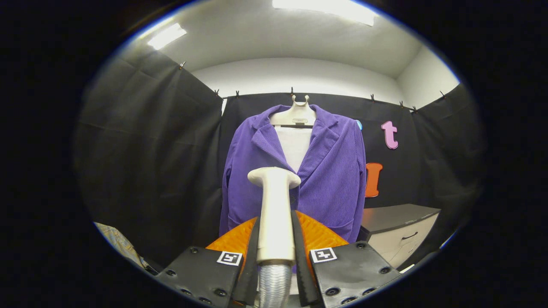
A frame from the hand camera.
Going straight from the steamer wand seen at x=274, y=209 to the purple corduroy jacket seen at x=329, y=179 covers 28.7 cm.
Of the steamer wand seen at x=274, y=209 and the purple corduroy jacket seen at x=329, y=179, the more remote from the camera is the purple corduroy jacket.
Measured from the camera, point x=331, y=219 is 33.3 cm away.
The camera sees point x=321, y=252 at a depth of 6.1 cm.
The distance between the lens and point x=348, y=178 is 35.5 cm.
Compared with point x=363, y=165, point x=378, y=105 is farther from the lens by 66.3 cm.
